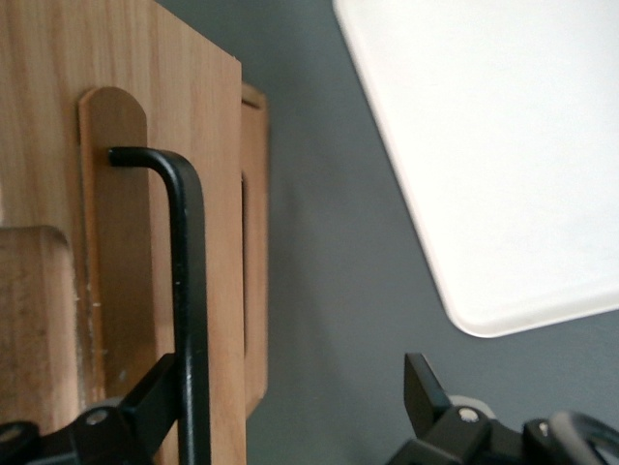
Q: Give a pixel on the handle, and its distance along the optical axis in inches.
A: column 191, row 291, 5 in
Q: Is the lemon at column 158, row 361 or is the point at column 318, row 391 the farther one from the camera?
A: not in this picture
